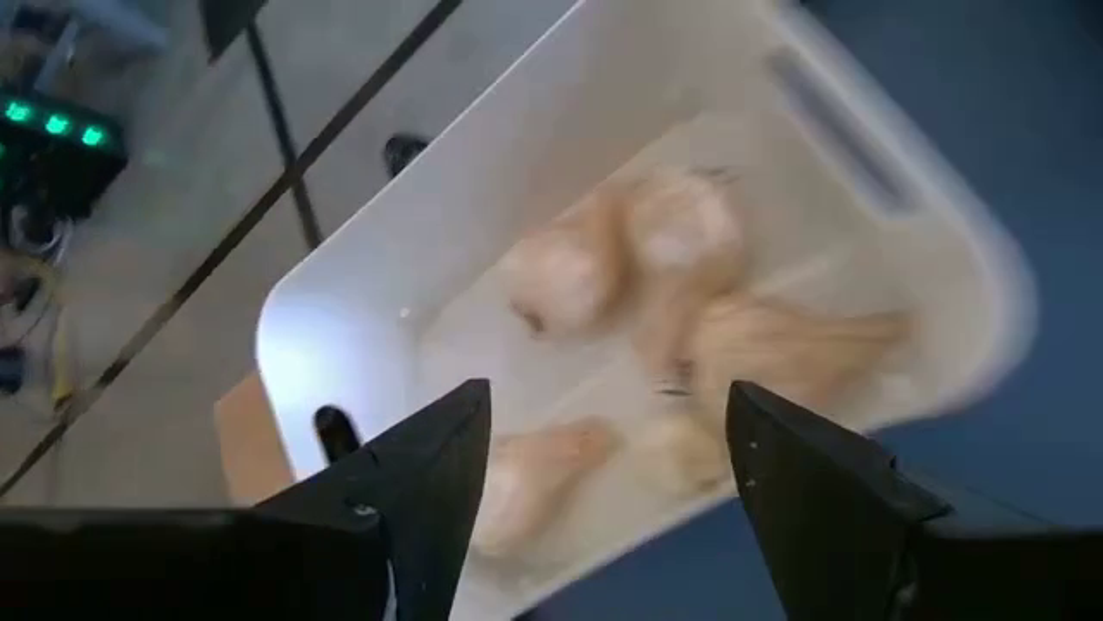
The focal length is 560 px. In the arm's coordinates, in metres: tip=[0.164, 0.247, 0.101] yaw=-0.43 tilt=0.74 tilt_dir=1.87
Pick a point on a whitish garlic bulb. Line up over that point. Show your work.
Whitish garlic bulb: at (564, 264)
Spot straight below the gripper: (717, 416)
Offset right in the picture ≈ -0.050 m
Offset up in the picture ≈ 0.053 m
Picture right, in the arm's axes = (cos(yaw), sin(yaw)) = (cos(-0.43), sin(-0.43)) = (0.909, -0.417)
Picture up, in the arm's axes = (-sin(yaw), cos(yaw)) = (0.417, 0.909)
Move = offset right × picture right + offset up × picture up = -0.050 × (0.909, -0.417) + 0.053 × (0.417, 0.909) = (-0.023, 0.069) m
New position = tip + move = (0.164, 0.247) + (-0.023, 0.069) = (0.141, 0.316) m
Length of the move = √((-0.023)² + 0.069²) = 0.073 m
Lined up before moving (within 0.02 m)? 0.073 ≥ 0.02, so no
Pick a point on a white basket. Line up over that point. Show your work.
White basket: at (641, 88)
Spot straight below the gripper: (717, 416)
Offset right in the picture ≈ -0.019 m
Offset up in the picture ≈ 0.112 m
Picture right, in the arm's axes = (cos(yaw), sin(yaw)) = (cos(-0.43), sin(-0.43)) = (0.909, -0.417)
Picture up, in the arm's axes = (-sin(yaw), cos(yaw)) = (0.417, 0.909)
Move = offset right × picture right + offset up × picture up = -0.019 × (0.909, -0.417) + 0.112 × (0.417, 0.909) = (0.029, 0.110) m
New position = tip + move = (0.164, 0.247) + (0.029, 0.110) = (0.193, 0.357) m
Length of the move = √(0.029² + 0.110²) = 0.114 m
Lined up before moving (within 0.02 m)? 0.114 ≥ 0.02, so no
